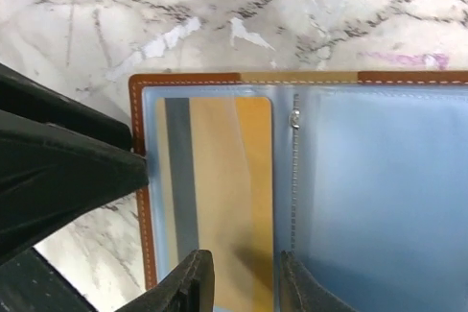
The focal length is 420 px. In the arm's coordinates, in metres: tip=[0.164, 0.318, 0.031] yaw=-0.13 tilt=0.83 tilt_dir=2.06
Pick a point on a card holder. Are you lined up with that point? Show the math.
Card holder: at (419, 168)
Going straight down, the gripper lands at: (262, 250)
Gap right in the image ≈ 0.055 m
Gap up in the image ≈ 0.034 m
Image right, in the arm's axes = (cos(yaw), sin(yaw)) = (cos(-0.13), sin(-0.13)) = (0.992, -0.130)
Image up, in the arm's axes = (-sin(yaw), cos(yaw)) = (0.130, 0.992)
Move = gap right × image right + gap up × image up = 0.055 × (0.992, -0.130) + 0.034 × (0.130, 0.992) = (0.059, 0.027) m
Goal = tip + move = (0.164, 0.318) + (0.059, 0.027) = (0.223, 0.345) m
Distance to move = √(0.059² + 0.027²) = 0.065 m
Lined up (within 0.02 m)? 0.065 ≥ 0.02, so no
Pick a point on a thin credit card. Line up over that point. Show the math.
Thin credit card: at (213, 136)
Going straight down, the gripper lands at: (262, 250)
Gap right in the image ≈ -0.020 m
Gap up in the image ≈ 0.043 m
Image right, in the arm's axes = (cos(yaw), sin(yaw)) = (cos(-0.13), sin(-0.13)) = (0.992, -0.130)
Image up, in the arm's axes = (-sin(yaw), cos(yaw)) = (0.130, 0.992)
Move = gap right × image right + gap up × image up = -0.020 × (0.992, -0.130) + 0.043 × (0.130, 0.992) = (-0.014, 0.045) m
Goal = tip + move = (0.164, 0.318) + (-0.014, 0.045) = (0.150, 0.363) m
Distance to move = √((-0.014)² + 0.045²) = 0.047 m
Lined up before the move (within 0.02 m)? 0.047 ≥ 0.02, so no
